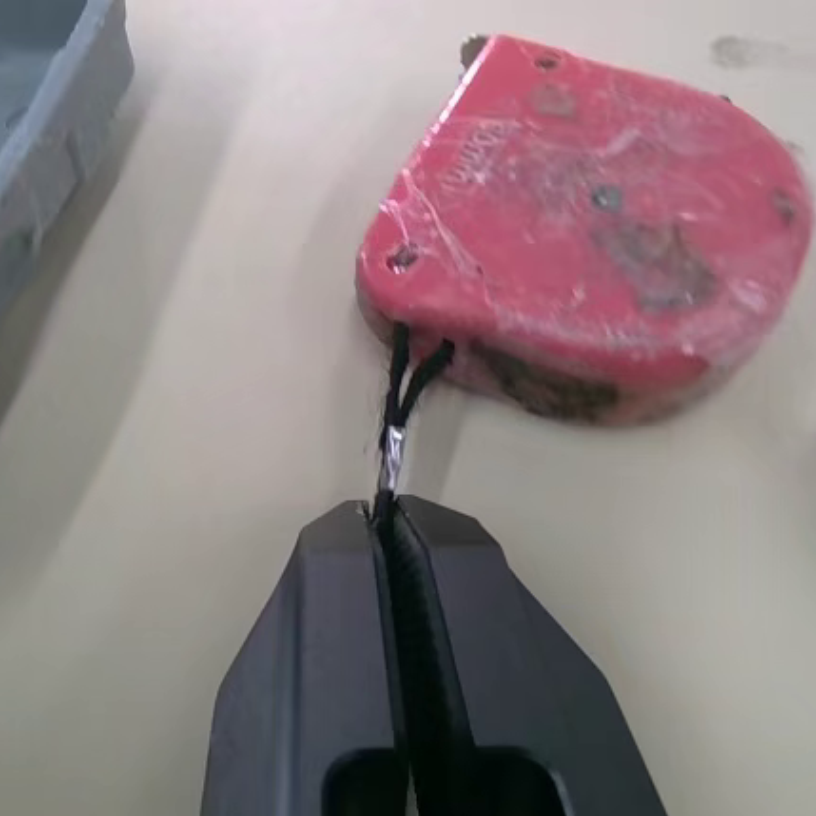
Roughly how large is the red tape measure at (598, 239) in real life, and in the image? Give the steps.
Real span ~ 5.8 cm
Edge pixels: (414, 150), (773, 325)
Apparent span = sqrt((773 - 414)**2 + (325 - 150)**2) = 399 px
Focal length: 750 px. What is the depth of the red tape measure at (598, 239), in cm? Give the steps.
Depth = focal length * real span / apparent span = 750 * 5.8 / 399 = 10.9 cm
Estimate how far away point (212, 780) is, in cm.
6.1
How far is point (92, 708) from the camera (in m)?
0.09
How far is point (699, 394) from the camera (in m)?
0.10
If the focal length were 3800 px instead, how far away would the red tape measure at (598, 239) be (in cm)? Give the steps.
Depth = focal length * real span / apparent span = 3800 * 5.8 / 399 = 55.2 cm
